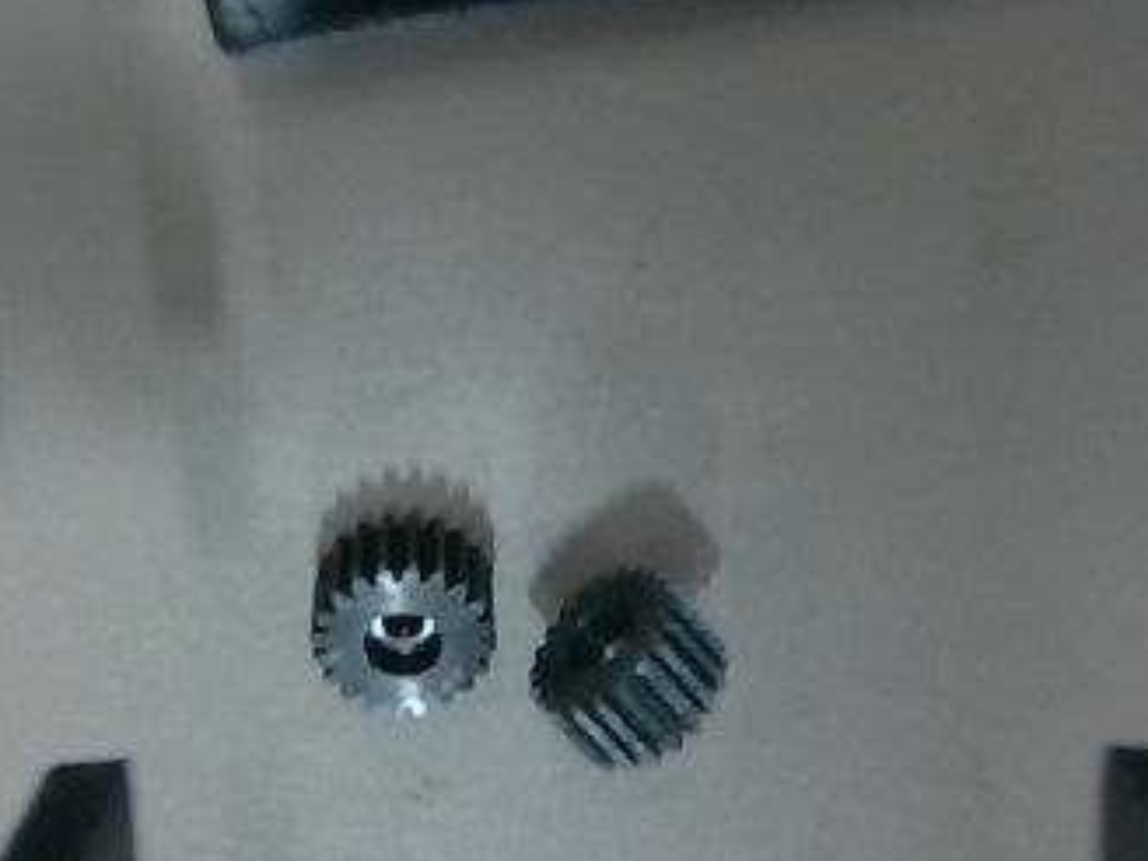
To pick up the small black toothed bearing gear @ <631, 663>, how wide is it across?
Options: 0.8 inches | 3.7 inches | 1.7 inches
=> 0.8 inches
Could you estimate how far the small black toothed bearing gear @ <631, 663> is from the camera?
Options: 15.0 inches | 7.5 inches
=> 7.5 inches
